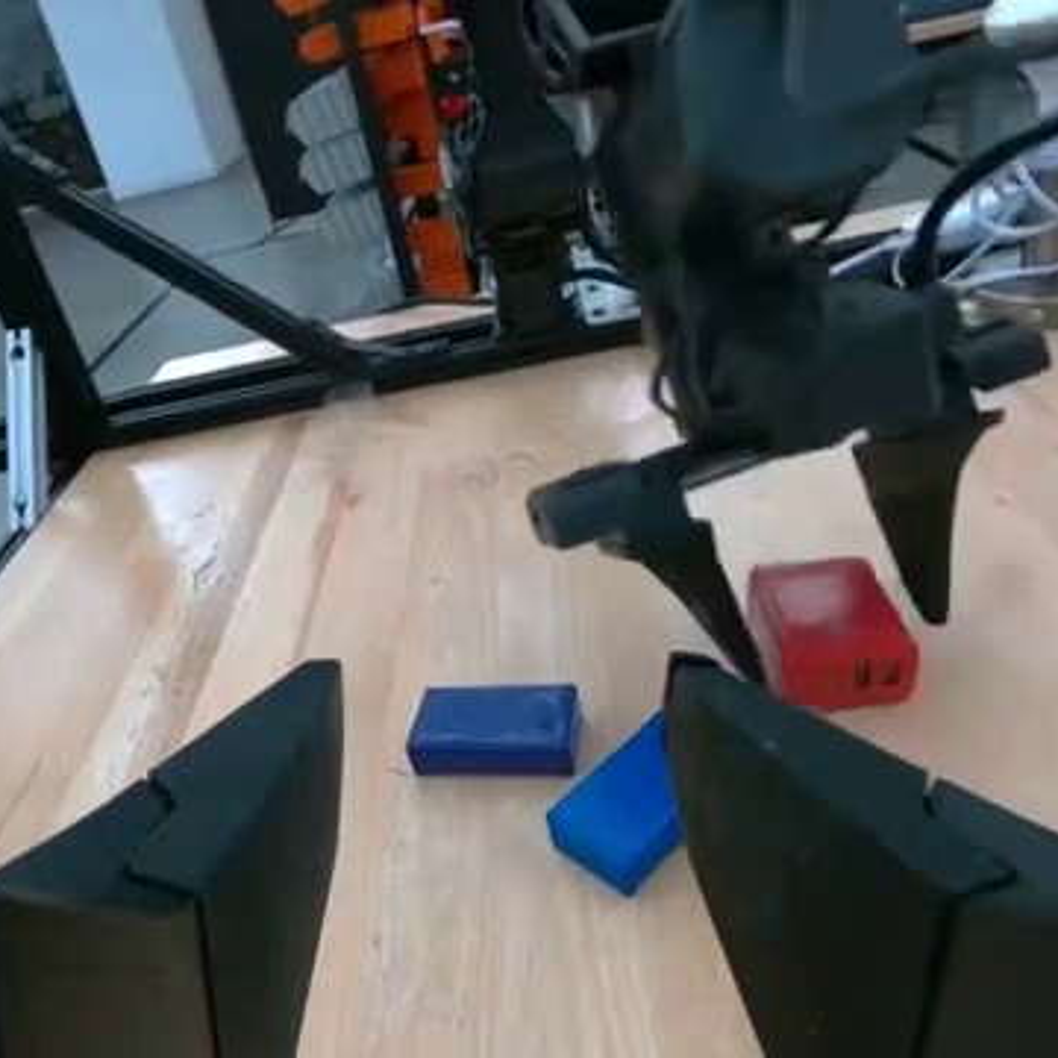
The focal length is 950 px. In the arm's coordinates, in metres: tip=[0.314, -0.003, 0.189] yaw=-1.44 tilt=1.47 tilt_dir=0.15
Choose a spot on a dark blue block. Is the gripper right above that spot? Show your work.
Dark blue block: pixel (486, 730)
Spot straight below the gripper: below the picture
Offset right in the picture ≈ -0.020 m
Offset up in the picture ≈ 0.196 m
Picture right, in the arm's axes = (cos(yaw), sin(yaw)) = (cos(-1.44), sin(-1.44)) = (0.130, -0.991)
Picture up, in the arm's axes = (-sin(yaw), cos(yaw)) = (0.991, 0.130)
Move = offset right · picture right + offset up · picture up = -0.020 · (0.130, -0.991) + 0.196 · (0.991, 0.130) = (0.192, 0.045) m
Goal = tip + move = (0.314, -0.003) + (0.192, 0.045) = (0.506, 0.042) m
Distance to move = √(0.192² + 0.045²) = 0.197 m
Lined up (within 0.02 m)? 0.197 ≥ 0.02, so no
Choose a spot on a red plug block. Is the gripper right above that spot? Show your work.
Red plug block: pixel (833, 636)
Spot straight below the gripper: below the picture
Offset right in the picture ≈ 0.108 m
Offset up in the picture ≈ 0.195 m
Picture right, in the arm's axes = (cos(yaw), sin(yaw)) = (cos(-1.44), sin(-1.44)) = (0.130, -0.991)
Picture up, in the arm's axes = (-sin(yaw), cos(yaw)) = (0.991, 0.130)
Move = offset right · picture right + offset up · picture up = 0.108 · (0.130, -0.991) + 0.195 · (0.991, 0.130) = (0.207, -0.082) m
Goal = tip + move = (0.314, -0.003) + (0.207, -0.082) = (0.521, -0.085) m
Distance to move = √(0.207² + (-0.082)²) = 0.223 m
Lined up (within 0.02 m)? 0.223 ≥ 0.02, so no
